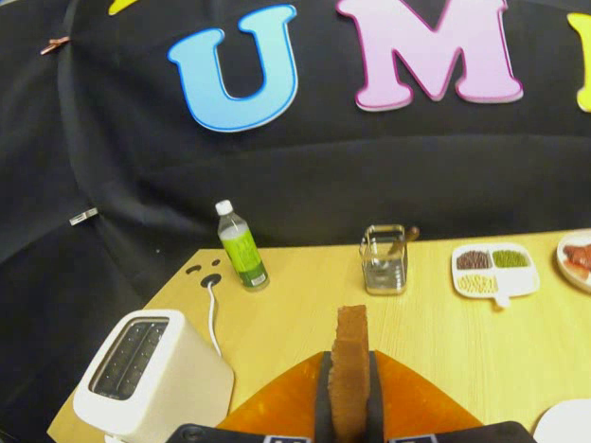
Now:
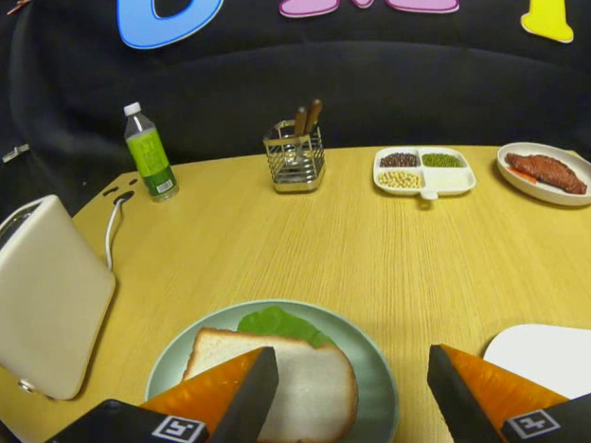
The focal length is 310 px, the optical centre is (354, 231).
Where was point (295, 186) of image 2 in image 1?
[386, 289]
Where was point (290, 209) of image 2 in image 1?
[383, 312]
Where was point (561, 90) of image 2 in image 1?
out of view
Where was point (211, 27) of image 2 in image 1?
[288, 115]
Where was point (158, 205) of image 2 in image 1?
[253, 296]
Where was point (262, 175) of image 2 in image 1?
[351, 272]
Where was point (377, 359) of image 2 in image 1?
hidden
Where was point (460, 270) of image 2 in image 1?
[527, 365]
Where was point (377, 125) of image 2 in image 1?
[449, 216]
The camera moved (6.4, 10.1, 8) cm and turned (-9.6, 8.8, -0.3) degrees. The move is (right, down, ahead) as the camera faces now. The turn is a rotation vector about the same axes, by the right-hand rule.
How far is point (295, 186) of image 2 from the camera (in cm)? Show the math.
Same point in image 1: (386, 289)
Lens distortion: too large to triangulate
Depth by eye ~ 46.3 cm
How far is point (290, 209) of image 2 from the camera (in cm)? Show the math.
Same point in image 1: (383, 312)
Lens distortion: too large to triangulate
Depth by eye ~ 44.1 cm
